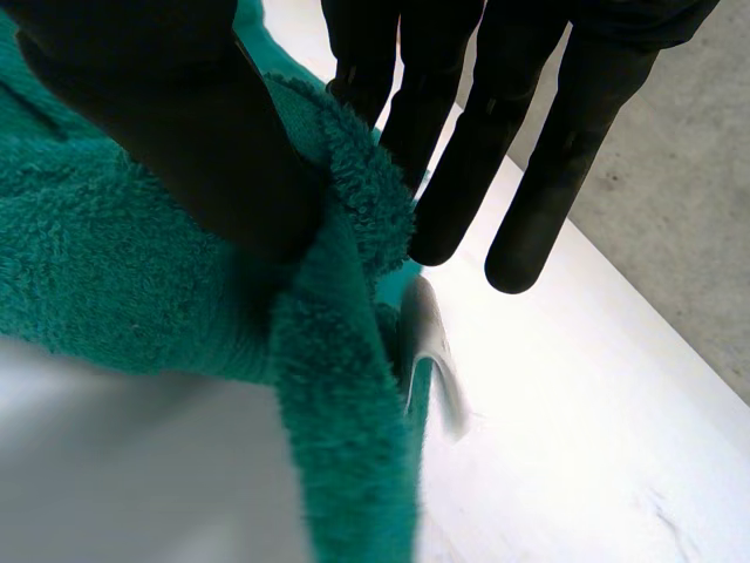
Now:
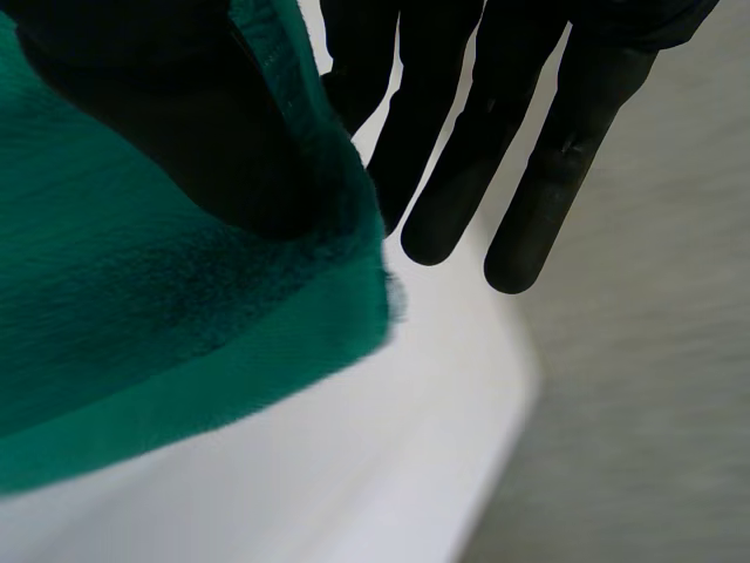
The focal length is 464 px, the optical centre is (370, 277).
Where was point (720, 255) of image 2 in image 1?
out of view
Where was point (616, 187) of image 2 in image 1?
out of view
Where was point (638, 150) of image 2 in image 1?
out of view
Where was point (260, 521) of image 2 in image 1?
out of view
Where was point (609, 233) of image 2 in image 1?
out of view
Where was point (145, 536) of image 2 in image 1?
out of view
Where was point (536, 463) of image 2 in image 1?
out of view
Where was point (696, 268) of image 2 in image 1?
out of view
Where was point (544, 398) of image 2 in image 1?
out of view
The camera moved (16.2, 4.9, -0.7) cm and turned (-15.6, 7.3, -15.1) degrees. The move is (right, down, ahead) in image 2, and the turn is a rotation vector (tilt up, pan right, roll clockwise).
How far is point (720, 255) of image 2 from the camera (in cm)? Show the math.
Match in image 1: out of view, so can't triangulate
Estimated depth ≈ 52.1 cm
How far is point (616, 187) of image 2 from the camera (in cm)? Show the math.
Match in image 1: out of view, so can't triangulate
Estimated depth ≈ 55.6 cm
